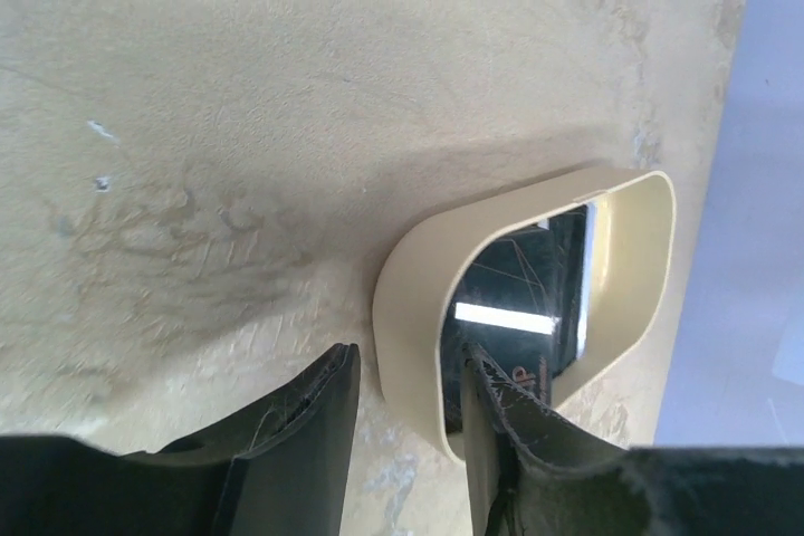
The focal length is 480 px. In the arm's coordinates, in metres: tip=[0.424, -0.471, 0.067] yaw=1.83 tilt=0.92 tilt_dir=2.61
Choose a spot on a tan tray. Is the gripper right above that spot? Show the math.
Tan tray: pixel (431, 257)
Where the gripper would land: (330, 318)
Gap right in the picture ≈ 0.021 m
Gap up in the picture ≈ 0.025 m
Picture right, in the arm's axes = (cos(yaw), sin(yaw)) = (cos(1.83), sin(1.83)) = (-0.256, 0.967)
Picture up, in the arm's axes = (-sin(yaw), cos(yaw)) = (-0.967, -0.256)
Move = gap right × picture right + gap up × picture up = 0.021 × (-0.256, 0.967) + 0.025 × (-0.967, -0.256) = (-0.030, 0.014) m
New position = tip + move = (0.424, -0.471) + (-0.030, 0.014) = (0.394, -0.457) m
Distance to move = √((-0.030)² + 0.014²) = 0.033 m
Lined up (within 0.02 m)? 0.033 ≥ 0.02, so no
